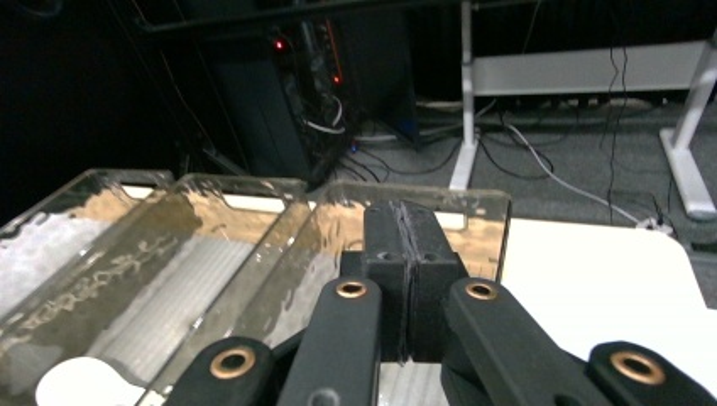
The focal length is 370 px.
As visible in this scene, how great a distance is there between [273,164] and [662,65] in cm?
143.6

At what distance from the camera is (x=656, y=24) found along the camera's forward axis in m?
1.268

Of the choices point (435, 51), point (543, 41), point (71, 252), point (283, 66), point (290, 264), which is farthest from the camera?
point (435, 51)

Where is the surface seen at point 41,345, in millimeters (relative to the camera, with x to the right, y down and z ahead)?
(-257, 117, 297)

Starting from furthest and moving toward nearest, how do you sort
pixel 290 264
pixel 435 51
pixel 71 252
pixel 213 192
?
pixel 435 51 > pixel 71 252 > pixel 213 192 > pixel 290 264

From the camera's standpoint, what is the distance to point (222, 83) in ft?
4.382

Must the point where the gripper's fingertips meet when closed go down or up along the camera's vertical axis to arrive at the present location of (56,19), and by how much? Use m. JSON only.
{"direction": "up", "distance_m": 0.446}

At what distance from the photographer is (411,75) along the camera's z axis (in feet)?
4.316

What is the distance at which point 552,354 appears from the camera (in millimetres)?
54

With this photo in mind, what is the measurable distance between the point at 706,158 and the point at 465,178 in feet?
2.579

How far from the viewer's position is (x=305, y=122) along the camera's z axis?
145.9cm

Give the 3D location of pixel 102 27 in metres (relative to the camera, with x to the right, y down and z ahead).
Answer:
(-0.685, -0.468, 0.977)

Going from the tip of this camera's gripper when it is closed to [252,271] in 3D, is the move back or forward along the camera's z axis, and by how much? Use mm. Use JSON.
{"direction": "forward", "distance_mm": 172}

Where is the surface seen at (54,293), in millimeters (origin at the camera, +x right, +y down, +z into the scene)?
(-250, 75, 301)

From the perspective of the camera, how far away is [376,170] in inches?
63.39

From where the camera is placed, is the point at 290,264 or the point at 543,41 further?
the point at 543,41

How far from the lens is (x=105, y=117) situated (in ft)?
3.298

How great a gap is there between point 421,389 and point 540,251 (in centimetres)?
16.9

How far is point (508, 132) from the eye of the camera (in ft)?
5.174

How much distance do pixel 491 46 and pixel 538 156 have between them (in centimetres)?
49.2

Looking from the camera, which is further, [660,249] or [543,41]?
[543,41]

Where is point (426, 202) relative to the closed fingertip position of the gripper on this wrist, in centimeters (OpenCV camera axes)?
(4.9, -0.7, 19.5)

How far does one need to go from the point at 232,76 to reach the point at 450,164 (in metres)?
0.905

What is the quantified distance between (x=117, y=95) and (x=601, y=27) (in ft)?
5.362

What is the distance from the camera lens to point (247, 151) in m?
1.519

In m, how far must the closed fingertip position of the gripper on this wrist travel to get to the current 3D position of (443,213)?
0.205
